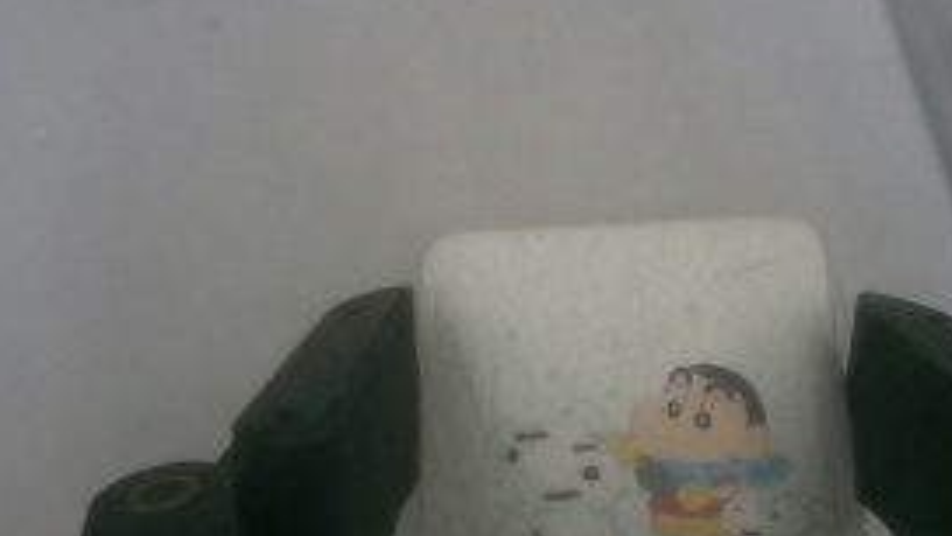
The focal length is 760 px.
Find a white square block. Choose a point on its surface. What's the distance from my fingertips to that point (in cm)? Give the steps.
Where the fingertips would meet: pixel (622, 335), depth: about 11.2 cm
White square block: pixel (642, 513), depth: about 8.4 cm
Forward = object depth - fingertip depth = 8.4 - 11.2 = -2.8 cm
Right of the fingertips: about 0.0 cm
Down from the fingertips: about 1.8 cm
Straight-line distance = sqrt(forward^2 + right^2 + down^2) = sqrt((-2.8)^2 + 0.0^2 + 1.8^2) = 3.3 cm
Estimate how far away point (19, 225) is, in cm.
12.5
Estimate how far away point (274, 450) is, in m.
0.063
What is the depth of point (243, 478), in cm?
6.5
